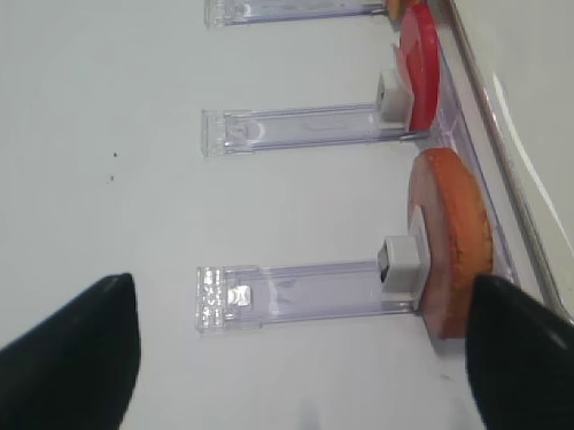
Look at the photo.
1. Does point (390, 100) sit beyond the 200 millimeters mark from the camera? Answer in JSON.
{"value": true}
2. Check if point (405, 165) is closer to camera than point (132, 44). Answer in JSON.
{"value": true}
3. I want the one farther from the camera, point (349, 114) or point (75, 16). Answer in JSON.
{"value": "point (75, 16)"}
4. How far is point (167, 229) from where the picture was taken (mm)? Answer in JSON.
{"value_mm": 364}
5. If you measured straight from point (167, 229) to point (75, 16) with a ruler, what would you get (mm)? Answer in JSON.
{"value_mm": 238}
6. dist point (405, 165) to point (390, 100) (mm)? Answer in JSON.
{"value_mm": 46}
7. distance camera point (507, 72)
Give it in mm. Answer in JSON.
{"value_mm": 422}
